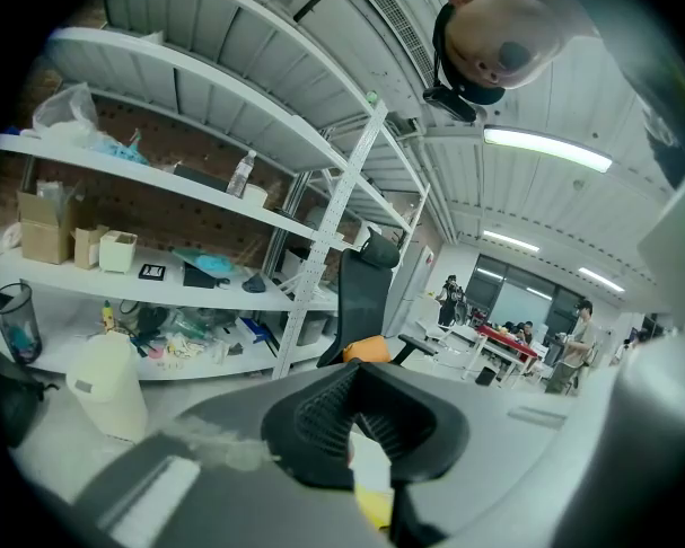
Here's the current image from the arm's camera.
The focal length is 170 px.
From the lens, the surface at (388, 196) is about 2.11 meters away.
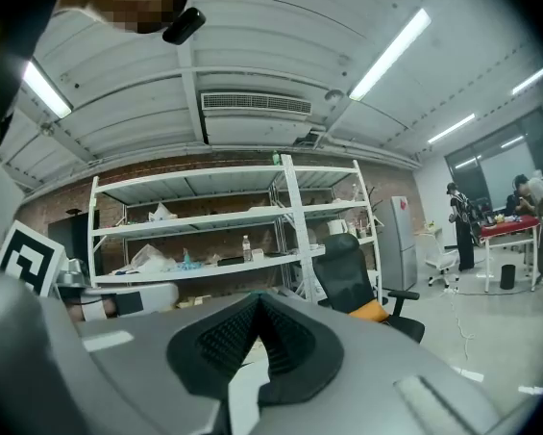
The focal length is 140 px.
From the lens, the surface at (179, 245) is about 1.49 meters away.
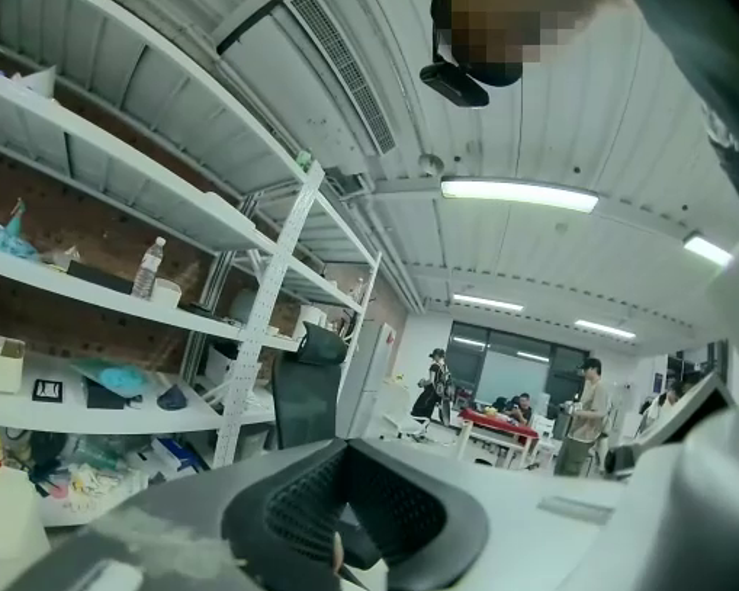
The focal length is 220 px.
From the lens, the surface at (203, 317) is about 0.69 meters away.
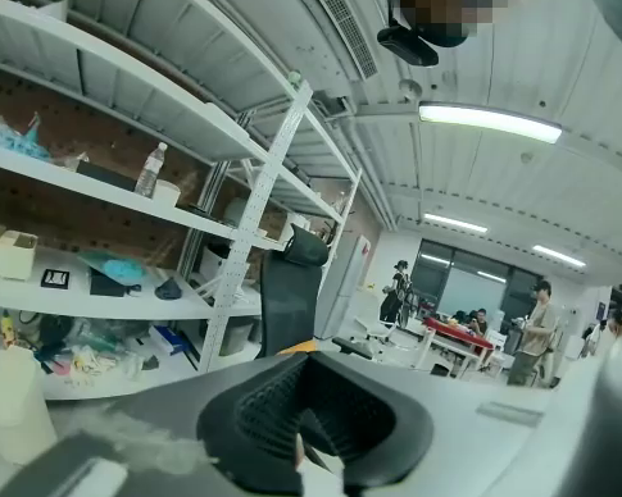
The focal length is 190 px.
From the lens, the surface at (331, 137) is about 2.11 meters away.
